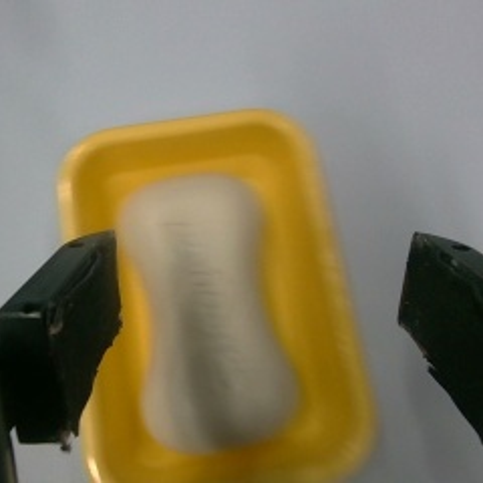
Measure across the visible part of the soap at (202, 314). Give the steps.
True size ~ 8.9 cm
Endpoints: (174, 177), (230, 447)
Size in the image = sqrt((230 - 174)**2 + (447 - 177)**2) = 276 px
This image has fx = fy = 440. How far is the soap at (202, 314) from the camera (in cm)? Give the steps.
Distance from the camera = focal length * true size / size in the image = 440 * 8.9 / 276 = 14.2 cm
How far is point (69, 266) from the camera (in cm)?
8.1
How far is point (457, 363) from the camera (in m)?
0.084
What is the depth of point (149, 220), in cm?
14.4
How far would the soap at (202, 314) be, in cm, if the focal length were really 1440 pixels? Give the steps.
Distance from the camera = focal length * true size / size in the image = 1440 * 8.9 / 276 = 46.4 cm
